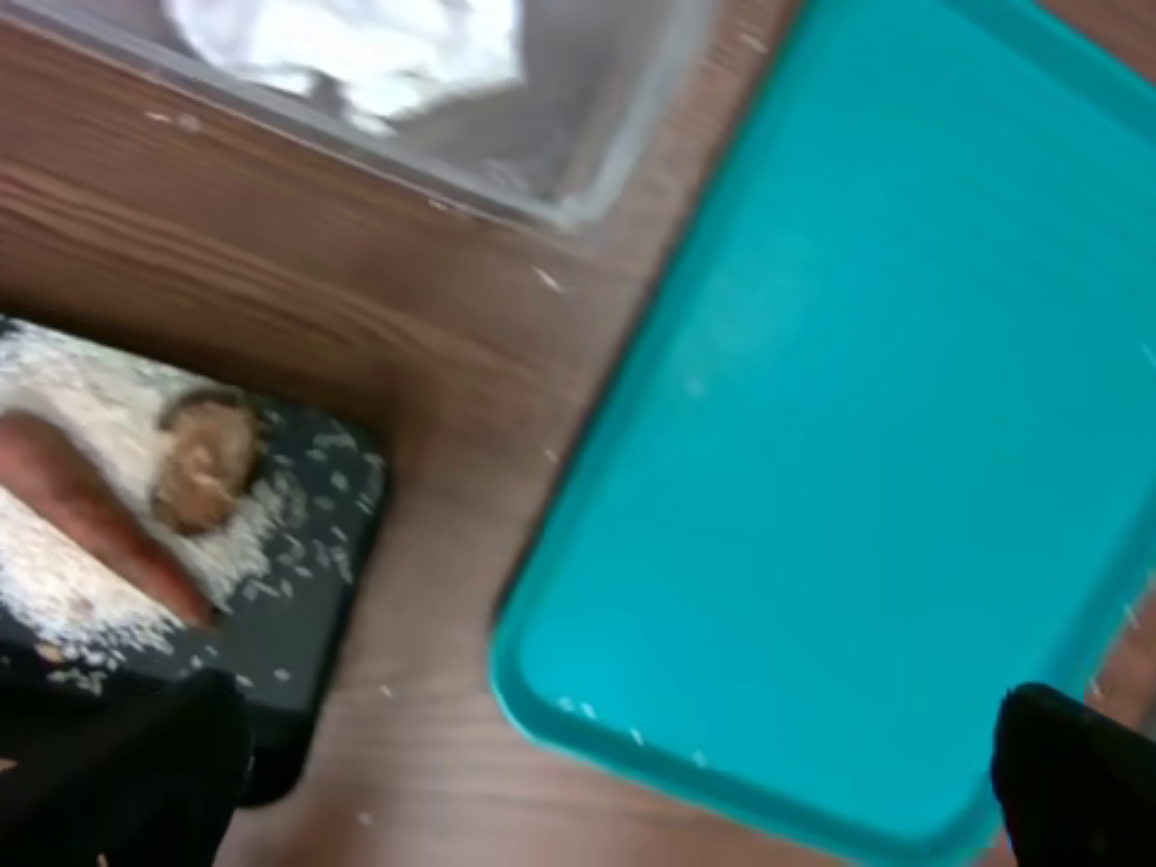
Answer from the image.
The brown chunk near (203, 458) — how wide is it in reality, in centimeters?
3.5 cm

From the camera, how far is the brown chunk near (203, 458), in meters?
0.328 m

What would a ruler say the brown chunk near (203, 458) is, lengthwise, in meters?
0.062 m

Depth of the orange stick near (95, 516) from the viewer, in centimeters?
33.0 cm

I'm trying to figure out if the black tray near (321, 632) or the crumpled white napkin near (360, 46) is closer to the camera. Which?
The crumpled white napkin

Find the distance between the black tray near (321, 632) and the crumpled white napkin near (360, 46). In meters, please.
0.260 m

